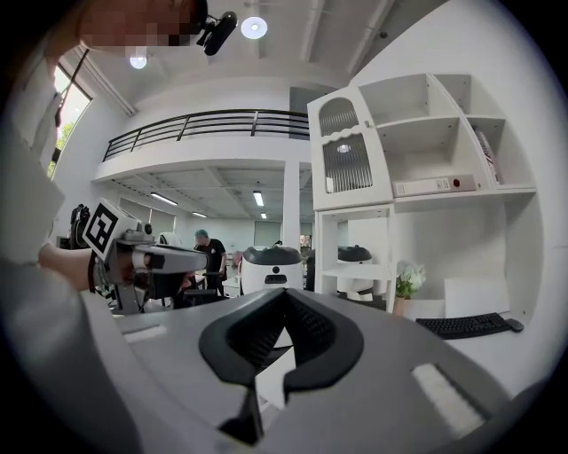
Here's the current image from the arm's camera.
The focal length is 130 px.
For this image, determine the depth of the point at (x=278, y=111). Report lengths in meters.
2.253 meters
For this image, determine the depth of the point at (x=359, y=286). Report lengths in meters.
1.058 meters
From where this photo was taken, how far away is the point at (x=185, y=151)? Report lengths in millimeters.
1819 millimeters
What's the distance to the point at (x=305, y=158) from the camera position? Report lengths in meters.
1.999 meters
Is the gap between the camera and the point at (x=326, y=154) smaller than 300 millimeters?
no
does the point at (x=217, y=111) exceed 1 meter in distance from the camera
yes
